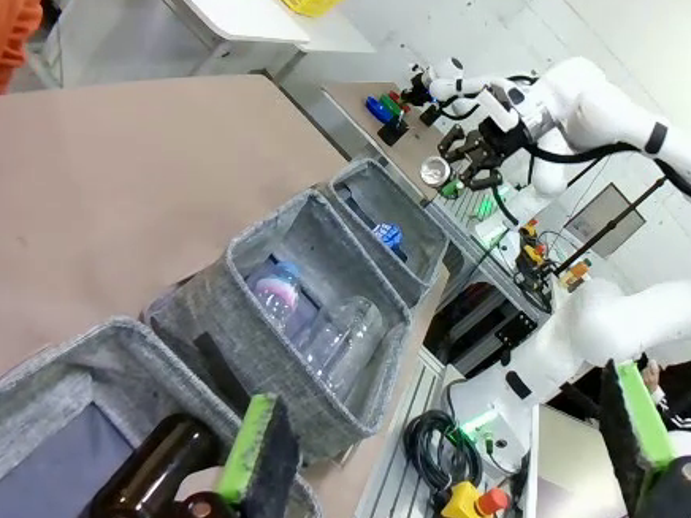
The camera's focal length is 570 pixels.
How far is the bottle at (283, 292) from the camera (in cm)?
68.9
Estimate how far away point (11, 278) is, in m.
0.403
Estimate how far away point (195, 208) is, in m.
0.681
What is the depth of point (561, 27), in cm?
319.5
